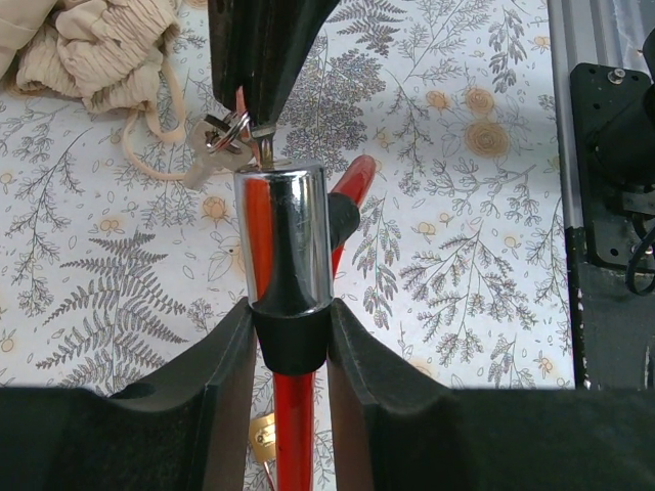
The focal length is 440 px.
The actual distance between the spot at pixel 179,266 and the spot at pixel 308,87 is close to 0.196 m.
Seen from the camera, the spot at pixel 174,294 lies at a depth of 0.313 m.
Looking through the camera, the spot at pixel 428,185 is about 0.370 m away.
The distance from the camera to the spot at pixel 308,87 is 0.394 m.
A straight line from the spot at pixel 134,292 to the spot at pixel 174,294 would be 0.029 m long.
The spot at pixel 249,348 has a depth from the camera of 0.111 m.
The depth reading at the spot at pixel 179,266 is 0.321 m.
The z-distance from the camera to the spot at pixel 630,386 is 0.324 m.
